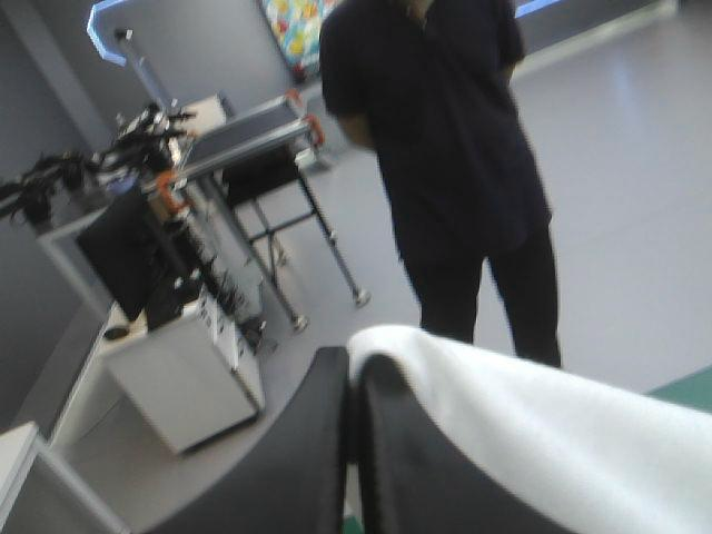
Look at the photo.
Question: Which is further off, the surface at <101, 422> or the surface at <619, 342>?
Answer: the surface at <101, 422>

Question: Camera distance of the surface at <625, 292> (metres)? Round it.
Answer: around 2.1 m

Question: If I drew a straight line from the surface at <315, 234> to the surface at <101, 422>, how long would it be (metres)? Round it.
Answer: around 1.7 m

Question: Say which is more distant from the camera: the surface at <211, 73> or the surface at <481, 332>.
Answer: the surface at <211, 73>

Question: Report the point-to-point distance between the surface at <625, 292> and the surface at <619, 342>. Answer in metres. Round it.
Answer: around 0.3 m

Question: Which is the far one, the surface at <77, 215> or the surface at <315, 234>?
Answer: the surface at <315, 234>

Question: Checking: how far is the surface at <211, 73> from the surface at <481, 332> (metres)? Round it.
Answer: around 3.9 m

